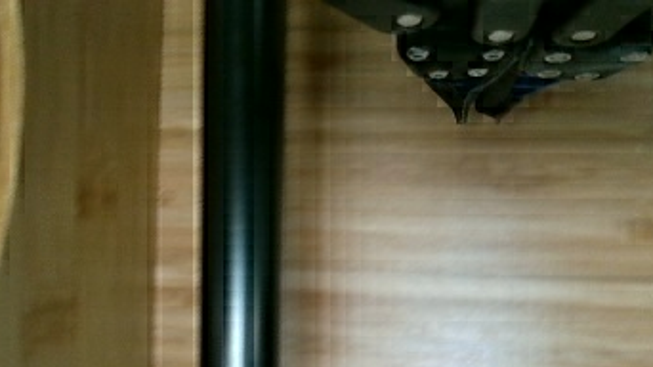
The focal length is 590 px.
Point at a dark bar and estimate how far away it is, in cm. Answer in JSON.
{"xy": [245, 23], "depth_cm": 14.9}
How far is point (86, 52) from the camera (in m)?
0.17
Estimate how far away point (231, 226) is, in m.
0.15
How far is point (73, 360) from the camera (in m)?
0.17
